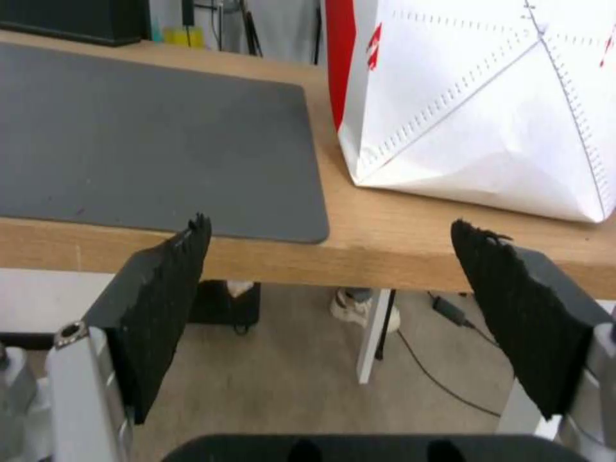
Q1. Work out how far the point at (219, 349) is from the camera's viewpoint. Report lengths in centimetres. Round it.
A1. 105 centimetres

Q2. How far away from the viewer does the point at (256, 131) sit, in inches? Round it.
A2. 12 inches

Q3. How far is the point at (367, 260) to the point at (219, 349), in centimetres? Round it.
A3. 99 centimetres

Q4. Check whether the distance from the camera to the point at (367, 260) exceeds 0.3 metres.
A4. No

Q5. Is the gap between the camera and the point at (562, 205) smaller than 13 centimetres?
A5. No

